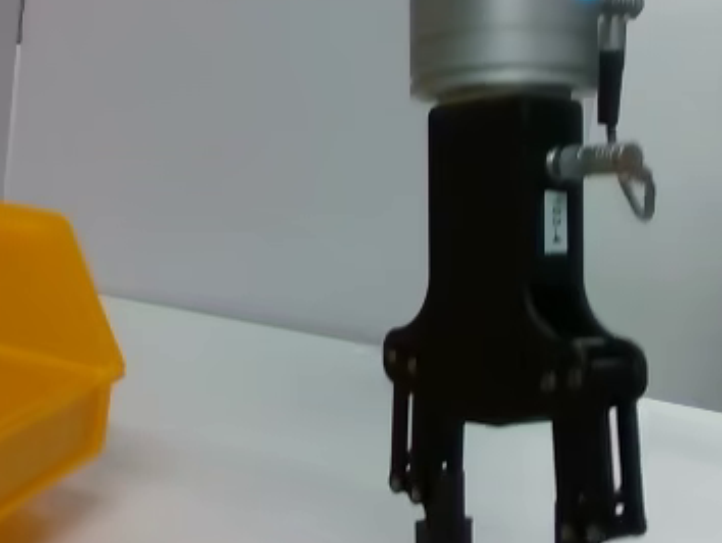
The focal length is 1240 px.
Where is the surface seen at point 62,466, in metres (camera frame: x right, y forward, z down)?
(-0.116, 0.484, 0.076)

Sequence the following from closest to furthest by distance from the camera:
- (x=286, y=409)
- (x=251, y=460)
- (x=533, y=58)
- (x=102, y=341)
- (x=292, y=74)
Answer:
1. (x=533, y=58)
2. (x=102, y=341)
3. (x=251, y=460)
4. (x=286, y=409)
5. (x=292, y=74)

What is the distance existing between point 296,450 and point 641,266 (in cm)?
185.1

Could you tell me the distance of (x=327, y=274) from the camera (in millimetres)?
849

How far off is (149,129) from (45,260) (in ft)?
1.154

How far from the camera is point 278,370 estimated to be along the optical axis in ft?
2.487

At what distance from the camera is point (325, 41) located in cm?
82.1

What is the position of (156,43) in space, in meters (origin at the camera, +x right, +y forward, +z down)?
(-0.139, 0.840, -0.155)

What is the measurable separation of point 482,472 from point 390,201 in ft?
0.836

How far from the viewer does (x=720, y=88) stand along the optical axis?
2.296m

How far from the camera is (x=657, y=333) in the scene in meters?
2.409

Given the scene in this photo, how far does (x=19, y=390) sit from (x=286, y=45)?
1.248ft

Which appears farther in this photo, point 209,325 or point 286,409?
point 209,325

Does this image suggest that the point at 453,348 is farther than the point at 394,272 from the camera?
No

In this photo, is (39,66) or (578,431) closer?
(578,431)

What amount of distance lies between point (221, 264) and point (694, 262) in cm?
167.5

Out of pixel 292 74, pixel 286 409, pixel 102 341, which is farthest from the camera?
pixel 292 74

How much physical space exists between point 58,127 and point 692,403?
5.910 feet

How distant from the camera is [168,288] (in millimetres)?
870

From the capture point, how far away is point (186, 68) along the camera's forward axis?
840 millimetres

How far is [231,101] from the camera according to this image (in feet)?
2.751

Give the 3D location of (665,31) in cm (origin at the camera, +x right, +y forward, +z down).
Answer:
(56.1, 229.3, -44.2)

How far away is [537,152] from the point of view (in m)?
0.378
